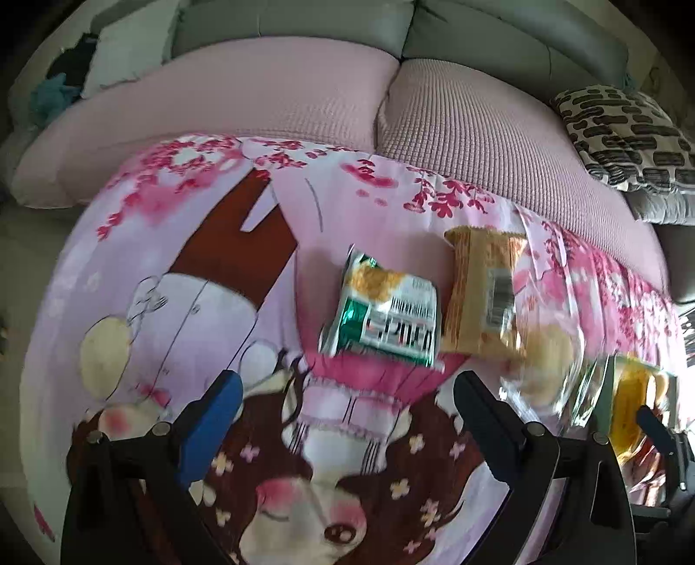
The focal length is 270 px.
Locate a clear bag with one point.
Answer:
(547, 360)

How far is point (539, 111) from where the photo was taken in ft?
1.168

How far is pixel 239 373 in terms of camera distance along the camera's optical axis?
0.144 metres

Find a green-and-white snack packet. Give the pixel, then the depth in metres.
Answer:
(386, 321), 0.144 metres

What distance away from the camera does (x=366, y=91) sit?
0.342 m

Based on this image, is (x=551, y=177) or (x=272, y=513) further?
(x=551, y=177)

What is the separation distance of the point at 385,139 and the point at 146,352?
342 millimetres

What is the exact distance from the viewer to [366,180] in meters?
0.217

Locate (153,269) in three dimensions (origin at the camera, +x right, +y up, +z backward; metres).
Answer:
(-0.144, 0.022, -0.160)

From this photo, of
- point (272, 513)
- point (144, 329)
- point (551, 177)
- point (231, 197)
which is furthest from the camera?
point (551, 177)

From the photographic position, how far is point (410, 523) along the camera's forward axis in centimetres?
12.2

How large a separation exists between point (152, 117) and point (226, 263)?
38.6cm

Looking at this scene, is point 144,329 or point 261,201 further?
point 261,201

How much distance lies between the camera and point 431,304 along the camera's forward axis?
15.4 cm

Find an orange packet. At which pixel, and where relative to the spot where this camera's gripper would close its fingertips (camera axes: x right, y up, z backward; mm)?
(482,296), offset (83, 36, -17)

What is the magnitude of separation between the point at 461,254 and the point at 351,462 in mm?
152

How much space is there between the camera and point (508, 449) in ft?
0.201

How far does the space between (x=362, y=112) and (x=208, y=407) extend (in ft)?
1.278

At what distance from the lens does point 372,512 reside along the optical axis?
125 mm

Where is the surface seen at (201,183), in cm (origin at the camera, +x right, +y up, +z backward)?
(-13.0, 10.4, -19.8)
